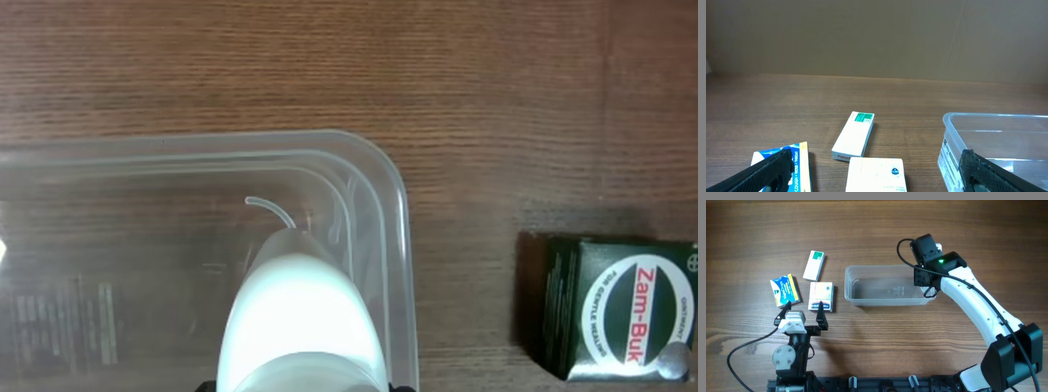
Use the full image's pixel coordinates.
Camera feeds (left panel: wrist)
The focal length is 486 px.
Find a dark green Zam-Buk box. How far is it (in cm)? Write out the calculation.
Pixel: (621, 307)
Edge pixels: (543, 306), (697, 315)
Apparent span = sqrt((697 - 543)^2 + (315 - 306)^2) = 154 px
Real span: about 6.7 cm
Distance = focal length * real span / apparent span = 486 * 6.7 / 154 = 21.1 cm
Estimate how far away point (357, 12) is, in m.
0.213
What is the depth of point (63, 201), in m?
0.203
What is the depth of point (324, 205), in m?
0.215
